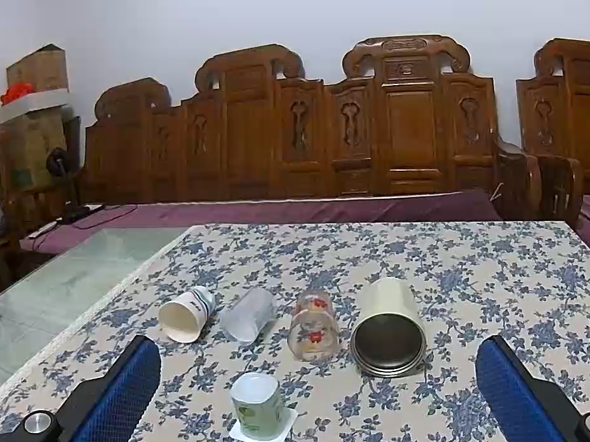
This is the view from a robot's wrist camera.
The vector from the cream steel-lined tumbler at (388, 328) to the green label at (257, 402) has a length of 197 mm.
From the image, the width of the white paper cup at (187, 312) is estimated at 64 mm.
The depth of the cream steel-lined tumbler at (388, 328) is 476 mm.
